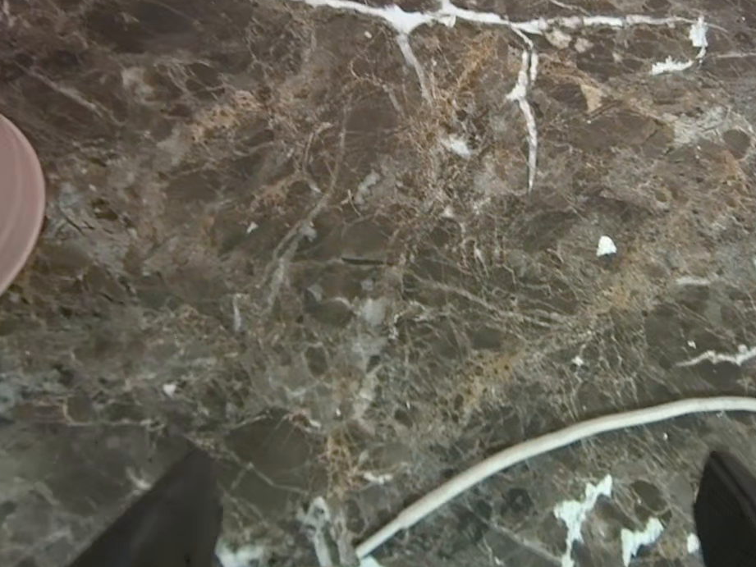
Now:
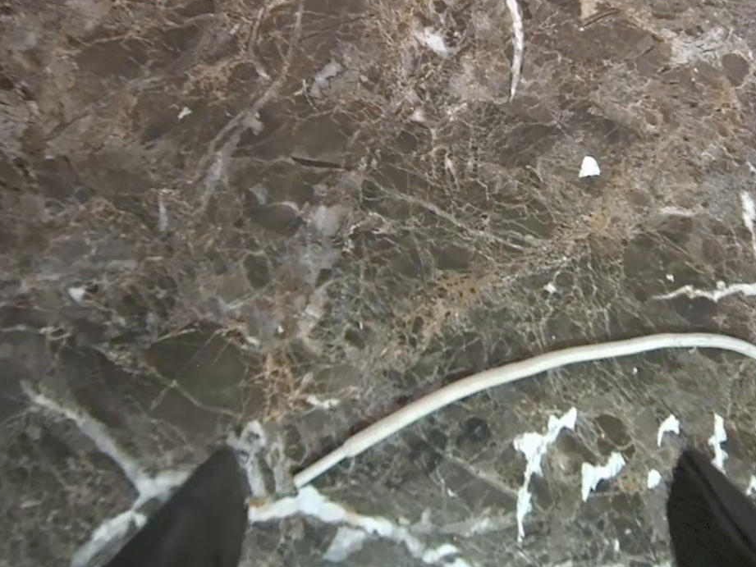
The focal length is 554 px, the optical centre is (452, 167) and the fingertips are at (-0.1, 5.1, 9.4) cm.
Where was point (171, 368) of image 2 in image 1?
[247, 451]
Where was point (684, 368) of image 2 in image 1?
[714, 431]
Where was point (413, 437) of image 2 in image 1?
[460, 508]
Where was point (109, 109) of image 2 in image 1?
[192, 229]
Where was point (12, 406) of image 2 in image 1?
[120, 490]
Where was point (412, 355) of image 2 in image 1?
[455, 431]
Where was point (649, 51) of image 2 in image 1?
[653, 135]
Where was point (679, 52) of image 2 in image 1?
[681, 133]
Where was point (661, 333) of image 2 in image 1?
[687, 398]
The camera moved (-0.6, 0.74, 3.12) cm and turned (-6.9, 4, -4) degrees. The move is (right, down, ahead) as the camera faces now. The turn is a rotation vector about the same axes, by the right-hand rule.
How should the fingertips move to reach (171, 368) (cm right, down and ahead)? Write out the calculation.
Match in image 1: (247, 451)
Lens distortion: small
With the camera's turn undone = (247, 451) rotated by (6.9, -4, 4) degrees = (197, 363)
Parallax in x = 197 - 171 = 26 px
Pixels from centre = 197 - 452 = -255 px
Depth = (focal length * move right - pixels from centre * move ahead) / parallax = (554 * (-0.6) - (-255) * 3.12) / 26 = (-332.4 - (-795.6)) / 26 = 463.2 / 26 = 17.8 cm
Right of the camera ≈ -9.0 cm
Down from the camera ≈ 6.0 cm
Offset = (right, down, depth) - fingertips = (-9.0, 6.0, 17.8) - (-0.1, 5.1, 9.4) = (-8.9, 0.9, 8.4) cm
Would the fingertips close on that exact spot? no
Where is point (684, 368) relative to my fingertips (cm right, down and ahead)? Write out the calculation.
Match in image 1: (714, 431)
Lens distortion: small
With the camera's turn undone = (714, 431) rotated by (6.9, -4, 4) degrees = (642, 362)
Parallax in x = 642 - 684 = -42 px
Pixels from centre = 642 - 452 = 190 px
Depth = (focal length * move right - pixels from centre * move ahead) / parallax = (554 * (-0.6) - 190 * 3.12) / (-42) = (-332.4 - 592.8) / (-42) = -925.2 / (-42) = 22.0 cm
Right of the camera ≈ 9.3 cm
Down from the camera ≈ 7.5 cm
Offset = (right, down, depth) - fingertips = (9.3, 7.5, 22.0) - (-0.1, 5.1, 9.4) = (9.4, 2.4, 12.6) cm
Would the fingertips close on that exact spot? no
